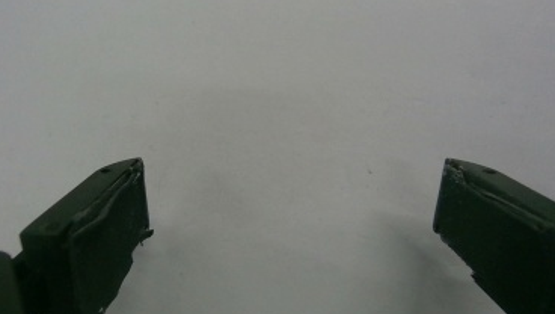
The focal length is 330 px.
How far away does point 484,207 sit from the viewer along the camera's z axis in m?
0.07

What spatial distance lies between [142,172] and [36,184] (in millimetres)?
65

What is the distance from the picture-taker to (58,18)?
0.546ft

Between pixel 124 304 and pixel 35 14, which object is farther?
pixel 35 14

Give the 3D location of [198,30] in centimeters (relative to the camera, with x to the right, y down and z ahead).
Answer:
(-4.1, -6.5, 16.6)

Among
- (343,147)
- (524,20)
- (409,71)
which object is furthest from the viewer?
(524,20)

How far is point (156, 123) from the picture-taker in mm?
135

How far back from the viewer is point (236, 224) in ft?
0.38

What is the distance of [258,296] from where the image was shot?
0.10m

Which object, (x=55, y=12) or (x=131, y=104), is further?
(x=55, y=12)

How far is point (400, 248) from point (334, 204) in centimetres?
2.7

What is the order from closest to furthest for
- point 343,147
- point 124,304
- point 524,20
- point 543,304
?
1. point 543,304
2. point 124,304
3. point 343,147
4. point 524,20

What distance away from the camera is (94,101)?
0.14 metres

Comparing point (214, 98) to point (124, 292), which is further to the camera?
point (214, 98)

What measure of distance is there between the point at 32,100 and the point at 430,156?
0.17m

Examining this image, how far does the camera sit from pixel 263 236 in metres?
0.12

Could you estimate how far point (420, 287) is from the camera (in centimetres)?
11.0

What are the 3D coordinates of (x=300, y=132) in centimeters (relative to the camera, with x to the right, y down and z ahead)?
(1.0, -1.0, 13.7)

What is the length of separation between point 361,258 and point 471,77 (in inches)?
4.15

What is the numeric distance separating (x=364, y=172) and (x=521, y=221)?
0.07 meters

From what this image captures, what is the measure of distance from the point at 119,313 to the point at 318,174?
0.270ft

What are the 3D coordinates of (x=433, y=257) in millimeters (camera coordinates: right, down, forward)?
(53, 34, 115)

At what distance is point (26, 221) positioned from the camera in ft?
0.37
